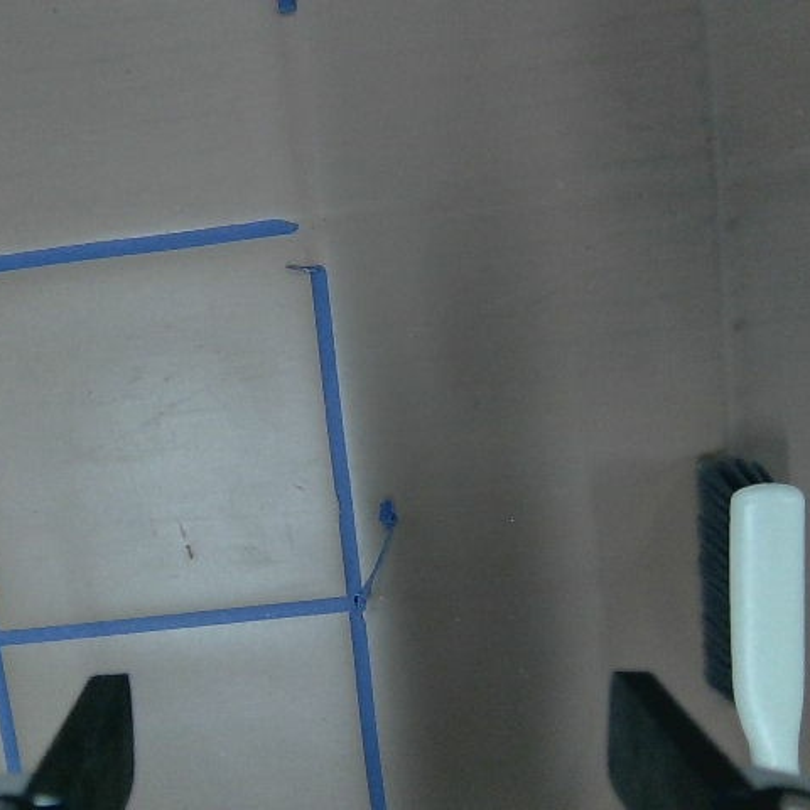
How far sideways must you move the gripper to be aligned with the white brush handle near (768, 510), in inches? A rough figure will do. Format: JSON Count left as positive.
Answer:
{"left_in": -9}
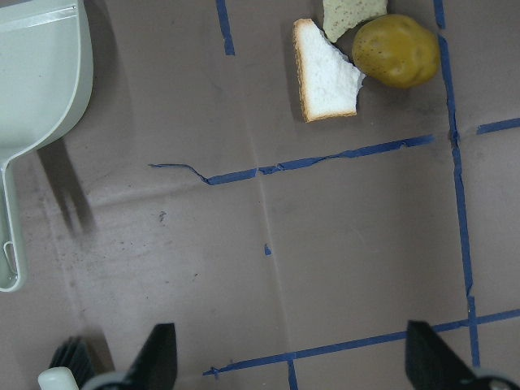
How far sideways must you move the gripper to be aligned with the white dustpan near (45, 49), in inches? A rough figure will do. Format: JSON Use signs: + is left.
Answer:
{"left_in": 10}
